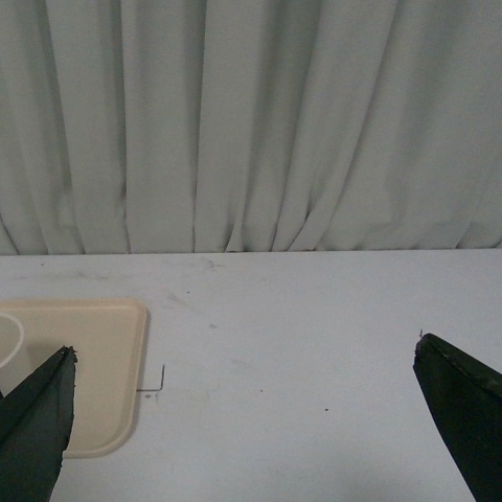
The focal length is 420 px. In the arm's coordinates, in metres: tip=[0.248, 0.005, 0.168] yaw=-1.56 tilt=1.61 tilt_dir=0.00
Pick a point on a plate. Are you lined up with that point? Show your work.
Plate: pixel (106, 357)
Spot straight below the gripper: below the picture
Gap right in the picture ≈ -0.111 m
Gap up in the picture ≈ 0.283 m
Picture right, in the arm's axes = (cos(yaw), sin(yaw)) = (cos(-1.56), sin(-1.56)) = (0.011, -1.000)
Picture up, in the arm's axes = (-sin(yaw), cos(yaw)) = (1.000, 0.011)
Move = gap right * picture right + gap up * picture up = -0.111 * (0.011, -1.000) + 0.283 * (1.000, 0.011) = (0.282, 0.114) m
Goal = tip + move = (0.248, 0.005) + (0.282, 0.114) = (0.530, 0.119) m
Length of the move = sqrt(0.282^2 + 0.114^2) = 0.304 m
Lined up (within 0.02 m)? 0.304 >= 0.02, so no
